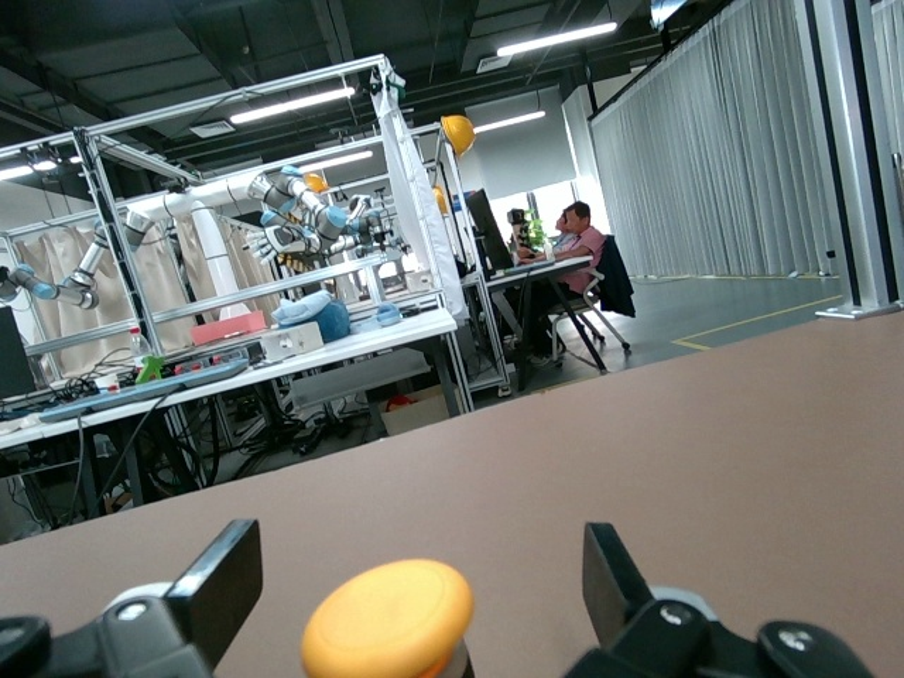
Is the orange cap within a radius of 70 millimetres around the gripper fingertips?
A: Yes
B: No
A

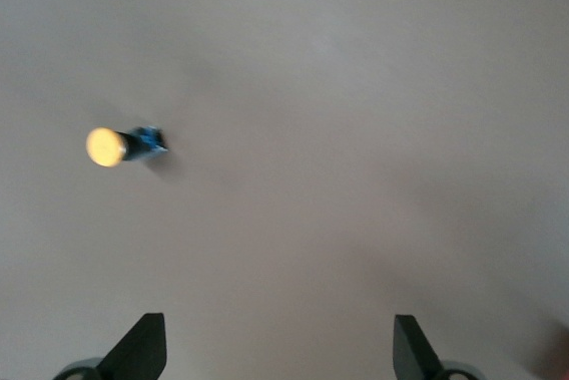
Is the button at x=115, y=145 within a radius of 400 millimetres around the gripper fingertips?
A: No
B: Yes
B

